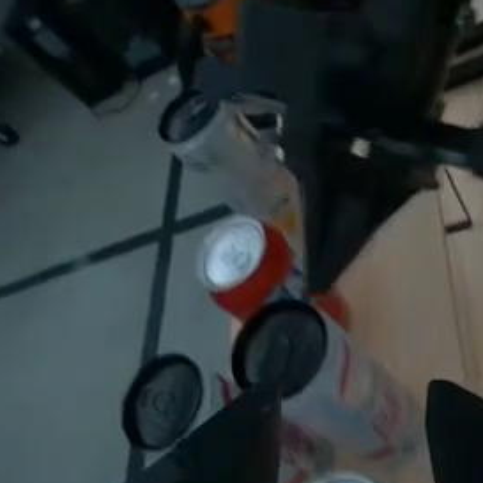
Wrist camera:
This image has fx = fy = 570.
How much jaw opening does the white can located at (347, 402) require?
A. 4.6 centimeters B. 3.2 centimeters

A

Estimate the distance that separates the red can located at (250, 271) and the silver can located at (222, 147).
A. 63.5 centimeters B. 19.0 centimeters C. 34.7 centimeters D. 10.4 centimeters

D

What's the depth of the silver can located at (222, 147) in this frame?
A. 84.0 centimeters B. 19.6 centimeters C. 40.6 centimeters

C

